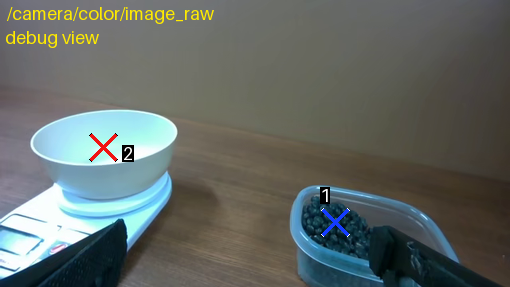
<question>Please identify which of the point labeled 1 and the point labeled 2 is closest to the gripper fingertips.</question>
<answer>Of the point labeled 1 and the point labeled 2, the one with less distance to the fingertips is the point labeled 1.</answer>
